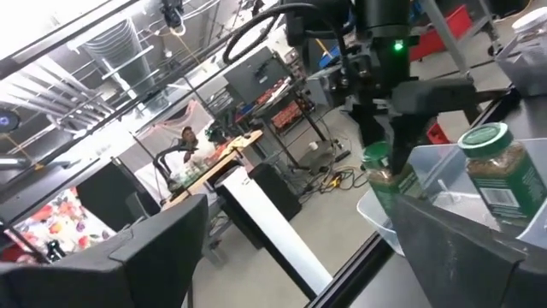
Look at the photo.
<question>How far should the end effector advance along its axis to be level with the green-lidded jar at (502, 171)? I need it in centimetres. Answer in JSON.</question>
<answer>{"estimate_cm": 15.0}</answer>
<question>Give the horizontal offset in the image from the fingertips to the green-lidded jar at (502, 171). I need it in centimetres. Answer in JSON. Use signs: + is left.</question>
<answer>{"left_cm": -20.9}</answer>
